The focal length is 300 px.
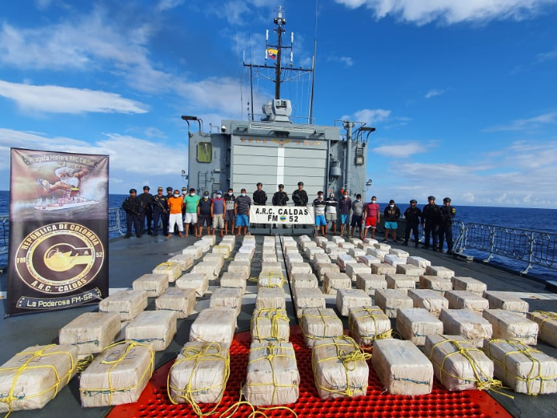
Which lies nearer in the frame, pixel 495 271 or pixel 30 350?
pixel 30 350

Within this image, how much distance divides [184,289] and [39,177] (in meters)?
2.56

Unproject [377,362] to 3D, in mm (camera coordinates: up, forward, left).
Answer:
(-1542, 3002, -1002)

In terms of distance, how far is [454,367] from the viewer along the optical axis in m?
2.75

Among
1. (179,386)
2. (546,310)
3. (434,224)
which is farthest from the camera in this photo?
(434,224)

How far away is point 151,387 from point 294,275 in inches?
104

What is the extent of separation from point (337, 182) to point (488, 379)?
1207 cm

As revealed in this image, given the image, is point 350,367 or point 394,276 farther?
point 394,276

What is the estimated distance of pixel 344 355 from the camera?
112 inches

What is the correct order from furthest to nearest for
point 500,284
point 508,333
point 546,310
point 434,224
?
point 434,224, point 500,284, point 546,310, point 508,333

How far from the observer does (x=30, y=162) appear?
14.8 ft

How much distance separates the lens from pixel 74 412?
2.70 metres

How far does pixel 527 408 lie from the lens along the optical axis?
256 cm

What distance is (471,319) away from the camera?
3.53 meters

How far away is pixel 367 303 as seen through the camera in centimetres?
413

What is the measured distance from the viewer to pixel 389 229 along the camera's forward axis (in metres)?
13.3

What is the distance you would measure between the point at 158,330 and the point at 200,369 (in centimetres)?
101

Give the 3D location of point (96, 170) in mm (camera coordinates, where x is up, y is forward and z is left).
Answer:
(603, 4950, 2796)

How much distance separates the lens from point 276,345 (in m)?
3.04

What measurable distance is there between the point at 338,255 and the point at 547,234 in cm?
498

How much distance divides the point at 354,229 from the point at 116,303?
9787mm

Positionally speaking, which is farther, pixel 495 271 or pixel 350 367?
pixel 495 271

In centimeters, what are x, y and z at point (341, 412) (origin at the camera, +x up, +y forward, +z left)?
(-174, 258, -54)
